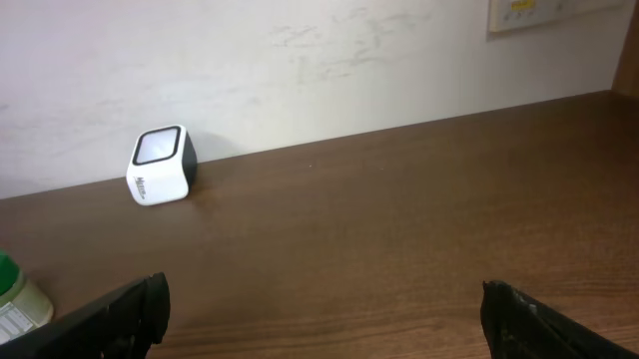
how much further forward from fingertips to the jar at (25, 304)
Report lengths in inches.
The jar at (25, 304) is 6.2 inches ahead.

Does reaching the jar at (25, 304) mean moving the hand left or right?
It's left for the jar at (25, 304).

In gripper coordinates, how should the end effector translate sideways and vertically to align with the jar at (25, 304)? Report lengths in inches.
The gripper should go 11.1 inches left and 6.7 inches down.

